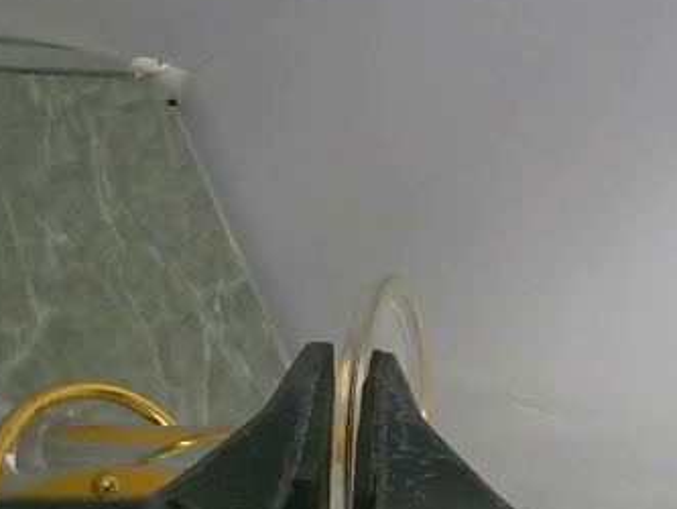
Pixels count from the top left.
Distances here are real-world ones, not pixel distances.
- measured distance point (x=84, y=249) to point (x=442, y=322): 35 centimeters
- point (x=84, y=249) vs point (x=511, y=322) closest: point (x=84, y=249)
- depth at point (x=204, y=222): 80 centimeters
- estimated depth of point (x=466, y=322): 78 centimeters
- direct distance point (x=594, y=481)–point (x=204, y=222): 46 centimeters
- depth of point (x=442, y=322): 79 centimeters
